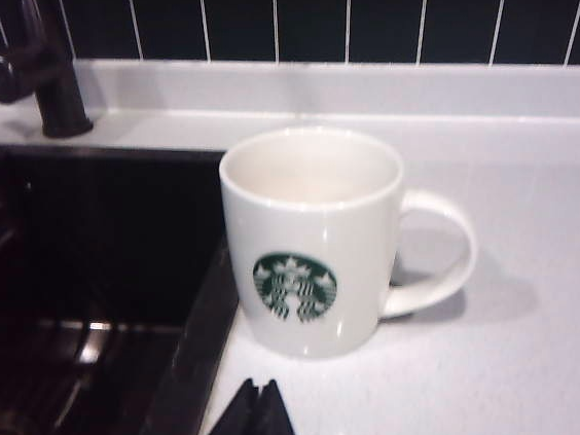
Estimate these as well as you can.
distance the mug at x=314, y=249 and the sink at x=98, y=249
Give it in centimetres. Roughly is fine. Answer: 36 centimetres.
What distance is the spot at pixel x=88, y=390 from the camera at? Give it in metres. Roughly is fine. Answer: 0.45 metres.
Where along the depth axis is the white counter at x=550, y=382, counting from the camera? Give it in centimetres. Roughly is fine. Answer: 22 centimetres.
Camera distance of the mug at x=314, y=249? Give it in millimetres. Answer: 194 millimetres.
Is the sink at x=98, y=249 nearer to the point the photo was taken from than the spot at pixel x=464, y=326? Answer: No.
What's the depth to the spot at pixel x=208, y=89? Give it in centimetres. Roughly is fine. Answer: 54 centimetres.
